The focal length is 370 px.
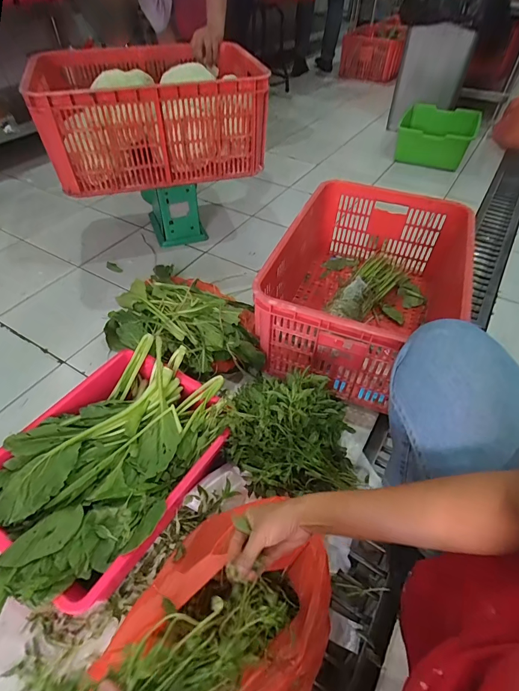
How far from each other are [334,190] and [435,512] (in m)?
0.959

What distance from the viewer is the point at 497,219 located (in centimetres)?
169.4

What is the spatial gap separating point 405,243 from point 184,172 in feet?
2.346

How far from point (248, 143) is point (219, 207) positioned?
46.5 centimetres

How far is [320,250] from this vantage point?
1243 mm

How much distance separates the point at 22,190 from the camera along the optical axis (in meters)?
1.507

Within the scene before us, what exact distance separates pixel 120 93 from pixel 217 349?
654mm

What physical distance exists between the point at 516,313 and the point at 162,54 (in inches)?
54.09

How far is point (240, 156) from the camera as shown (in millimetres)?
1108

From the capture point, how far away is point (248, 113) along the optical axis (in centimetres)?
102.4

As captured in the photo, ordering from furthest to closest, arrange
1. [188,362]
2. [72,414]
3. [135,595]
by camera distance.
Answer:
[188,362] > [72,414] > [135,595]

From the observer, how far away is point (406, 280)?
1.160m

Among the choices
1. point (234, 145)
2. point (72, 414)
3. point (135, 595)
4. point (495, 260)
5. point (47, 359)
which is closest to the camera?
point (135, 595)

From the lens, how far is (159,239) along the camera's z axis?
4.469ft

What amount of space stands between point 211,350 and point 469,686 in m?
0.689

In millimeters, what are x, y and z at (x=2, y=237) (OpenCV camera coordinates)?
(-949, -397, 1356)

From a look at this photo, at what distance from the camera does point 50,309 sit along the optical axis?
109.1 centimetres

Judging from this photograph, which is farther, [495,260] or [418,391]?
[495,260]

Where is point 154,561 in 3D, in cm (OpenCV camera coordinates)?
(-18.6, 38.3, 63.7)

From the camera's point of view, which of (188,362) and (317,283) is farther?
(317,283)

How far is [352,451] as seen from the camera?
80.0 cm

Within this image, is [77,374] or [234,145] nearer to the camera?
[77,374]

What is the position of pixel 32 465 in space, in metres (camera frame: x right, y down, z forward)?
(-0.391, 0.208, 0.621)
